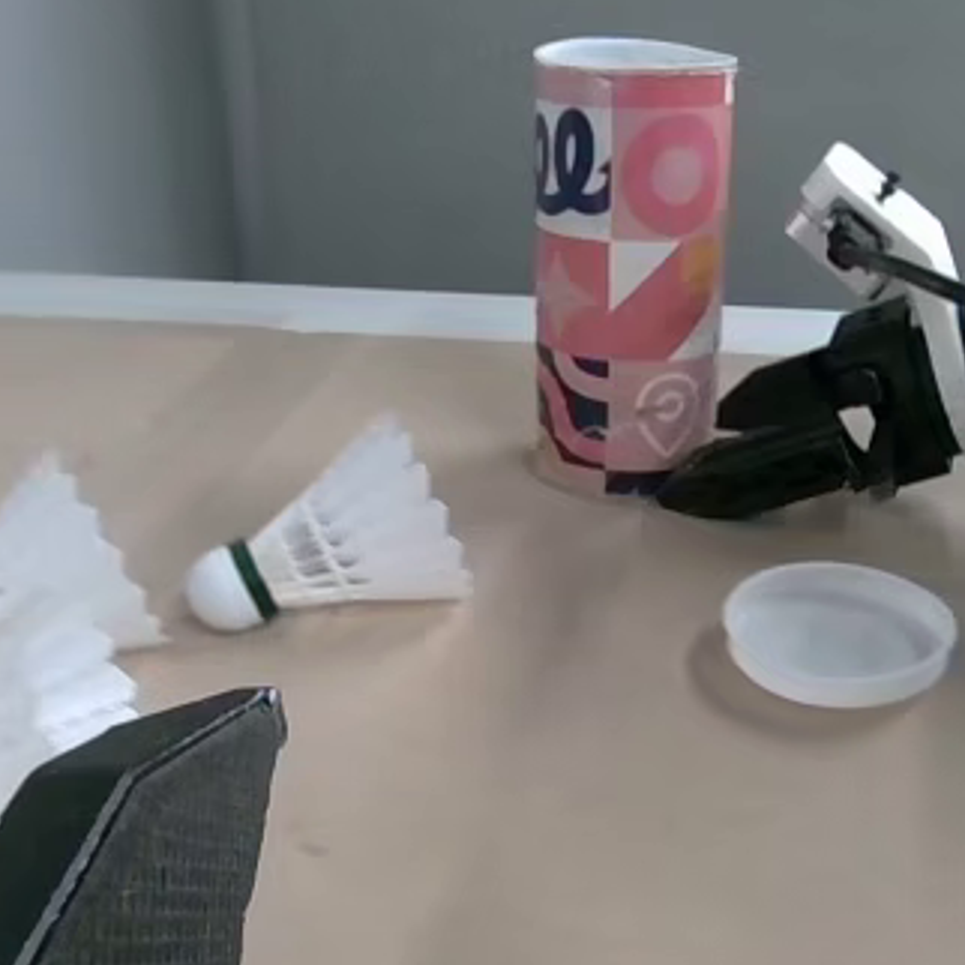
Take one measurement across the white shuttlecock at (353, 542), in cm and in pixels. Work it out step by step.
True size ~ 8.0 cm
Endpoints: (205, 620), (434, 501)
Size in the image = sqrt((434 - 205)**2 + (620 - 501)**2) = 258 px
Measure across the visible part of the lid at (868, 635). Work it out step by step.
True size ~ 6.7 cm
Endpoints: (729, 635), (954, 635)
Size in the image = 954 - 729 = 225 px
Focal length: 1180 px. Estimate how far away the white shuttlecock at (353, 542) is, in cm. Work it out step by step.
Depth = focal length * true size / size in the image = 1180 * 8.0 / 258 = 36.6 cm
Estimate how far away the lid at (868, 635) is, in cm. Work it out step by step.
Depth = focal length * true size / size in the image = 1180 * 6.7 / 225 = 35.1 cm
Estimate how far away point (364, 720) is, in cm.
31.9
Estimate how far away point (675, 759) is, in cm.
30.6
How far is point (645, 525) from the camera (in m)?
0.424
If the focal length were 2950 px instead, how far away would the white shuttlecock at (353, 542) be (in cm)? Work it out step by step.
Depth = focal length * true size / size in the image = 2950 * 8.0 / 258 = 91.5 cm
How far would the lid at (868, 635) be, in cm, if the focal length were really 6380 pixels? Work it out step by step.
Depth = focal length * true size / size in the image = 6380 * 6.7 / 225 = 190.0 cm
